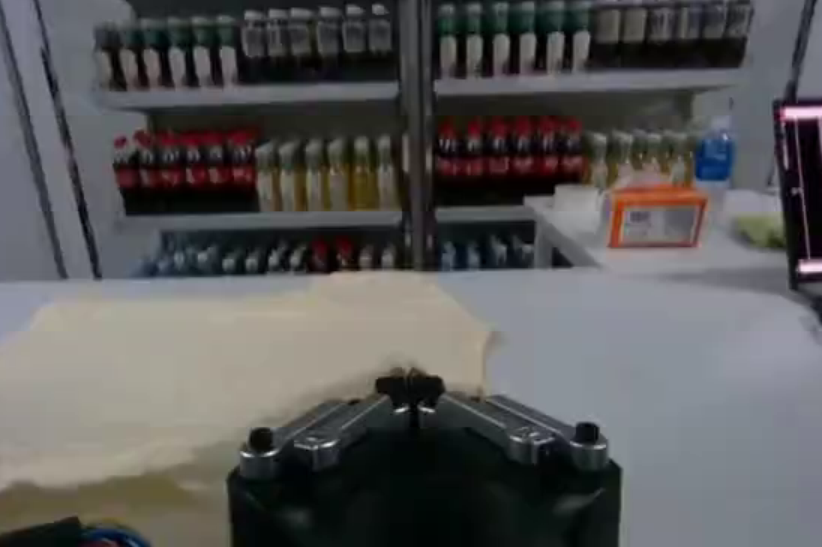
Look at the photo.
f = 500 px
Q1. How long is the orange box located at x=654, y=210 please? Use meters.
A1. approx. 0.149 meters

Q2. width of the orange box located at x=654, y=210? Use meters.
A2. approx. 0.106 meters

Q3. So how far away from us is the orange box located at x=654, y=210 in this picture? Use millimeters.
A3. approx. 820 millimeters

